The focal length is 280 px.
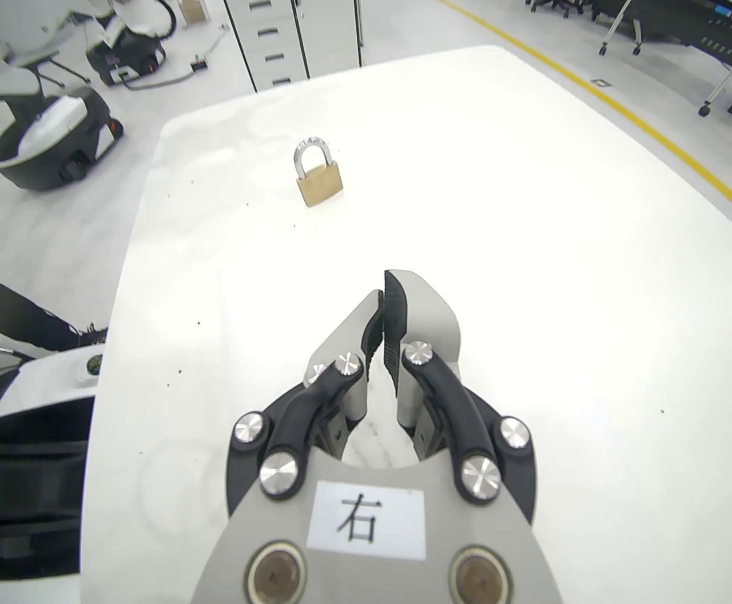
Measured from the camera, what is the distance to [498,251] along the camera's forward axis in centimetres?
23.2

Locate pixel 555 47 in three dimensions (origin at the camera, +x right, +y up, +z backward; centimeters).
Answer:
(165.9, 216.6, -231.1)

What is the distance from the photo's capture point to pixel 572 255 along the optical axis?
0.731ft

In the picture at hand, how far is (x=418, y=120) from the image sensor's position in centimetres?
35.5

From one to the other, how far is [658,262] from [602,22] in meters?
4.450

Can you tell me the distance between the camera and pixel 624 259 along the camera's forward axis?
216 millimetres

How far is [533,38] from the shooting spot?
245.3 centimetres

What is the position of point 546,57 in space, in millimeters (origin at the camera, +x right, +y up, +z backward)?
(1484, 1944, -2189)

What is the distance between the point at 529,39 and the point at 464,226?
3487mm

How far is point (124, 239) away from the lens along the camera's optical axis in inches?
49.02

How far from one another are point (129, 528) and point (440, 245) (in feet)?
0.990

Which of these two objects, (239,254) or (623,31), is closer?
(239,254)

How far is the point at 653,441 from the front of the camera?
0.149 m

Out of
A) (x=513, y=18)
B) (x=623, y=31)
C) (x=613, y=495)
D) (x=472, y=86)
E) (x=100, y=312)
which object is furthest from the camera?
(x=513, y=18)

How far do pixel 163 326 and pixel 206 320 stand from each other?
1.66 inches

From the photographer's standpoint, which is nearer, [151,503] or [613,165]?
[151,503]

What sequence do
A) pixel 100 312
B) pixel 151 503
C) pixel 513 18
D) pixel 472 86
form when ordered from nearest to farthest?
1. pixel 151 503
2. pixel 472 86
3. pixel 100 312
4. pixel 513 18

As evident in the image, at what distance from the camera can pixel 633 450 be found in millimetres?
148

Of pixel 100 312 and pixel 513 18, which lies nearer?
pixel 100 312

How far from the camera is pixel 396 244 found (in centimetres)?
24.8

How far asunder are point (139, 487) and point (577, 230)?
1.273 ft

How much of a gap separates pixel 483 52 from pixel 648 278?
467 mm

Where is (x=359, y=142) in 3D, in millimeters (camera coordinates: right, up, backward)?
(-14, 184, -344)
